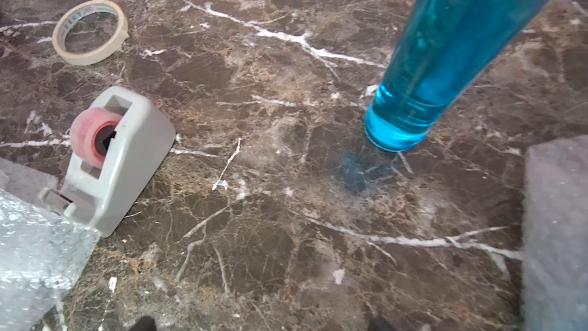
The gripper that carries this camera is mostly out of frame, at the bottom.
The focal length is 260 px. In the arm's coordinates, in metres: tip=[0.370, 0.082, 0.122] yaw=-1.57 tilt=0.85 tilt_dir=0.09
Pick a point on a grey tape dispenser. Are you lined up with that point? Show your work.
Grey tape dispenser: pixel (118, 157)
Going straight down, the gripper lands at: (275, 312)
Error right in the picture ≈ -0.127 m
Error up in the picture ≈ 0.110 m
Picture right, in the arm's axes = (cos(yaw), sin(yaw)) = (cos(-1.57), sin(-1.57)) = (0.001, -1.000)
Picture up, in the arm's axes = (-sin(yaw), cos(yaw)) = (1.000, 0.001)
Move = error right × picture right + error up × picture up = -0.127 × (0.001, -1.000) + 0.110 × (1.000, 0.001) = (0.110, 0.127) m
Target = tip + move = (0.370, 0.082) + (0.110, 0.127) = (0.480, 0.209) m
Length of the move = √(0.110² + 0.127²) = 0.168 m
Lined up (within 0.02 m)? 0.168 ≥ 0.02, so no
